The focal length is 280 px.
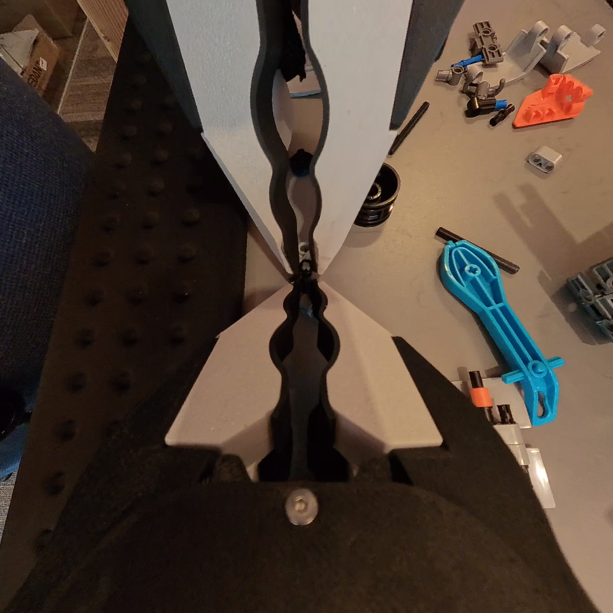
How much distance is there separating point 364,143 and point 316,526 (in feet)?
0.32

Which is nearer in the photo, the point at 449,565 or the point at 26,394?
the point at 449,565

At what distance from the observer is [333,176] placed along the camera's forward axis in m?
0.10

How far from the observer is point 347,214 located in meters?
0.10

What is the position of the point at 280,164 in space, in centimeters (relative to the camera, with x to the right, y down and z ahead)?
(-0.9, -4.9, 9.8)

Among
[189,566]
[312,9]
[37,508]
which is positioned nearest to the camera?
[189,566]

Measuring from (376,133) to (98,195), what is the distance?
0.17 metres

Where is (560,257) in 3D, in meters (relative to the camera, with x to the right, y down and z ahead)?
(0.140, -0.027, 0.158)

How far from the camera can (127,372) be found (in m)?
0.13

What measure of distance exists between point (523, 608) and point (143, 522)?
58 millimetres

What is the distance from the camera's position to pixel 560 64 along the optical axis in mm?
184

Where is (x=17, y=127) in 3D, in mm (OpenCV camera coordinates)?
(-151, -94, 149)

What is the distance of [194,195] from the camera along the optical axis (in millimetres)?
161

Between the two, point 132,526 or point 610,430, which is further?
point 610,430

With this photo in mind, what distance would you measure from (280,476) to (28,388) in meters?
0.15

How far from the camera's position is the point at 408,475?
58 millimetres

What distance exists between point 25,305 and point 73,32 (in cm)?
285.4

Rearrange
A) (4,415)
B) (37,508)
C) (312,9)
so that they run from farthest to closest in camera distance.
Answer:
(4,415) > (37,508) > (312,9)

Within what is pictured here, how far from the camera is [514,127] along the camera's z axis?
0.18m

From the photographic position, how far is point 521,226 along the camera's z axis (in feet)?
0.54

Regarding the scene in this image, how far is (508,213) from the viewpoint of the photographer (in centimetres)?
16.8

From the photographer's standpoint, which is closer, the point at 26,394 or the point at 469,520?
the point at 469,520

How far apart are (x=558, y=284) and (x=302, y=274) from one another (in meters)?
0.14
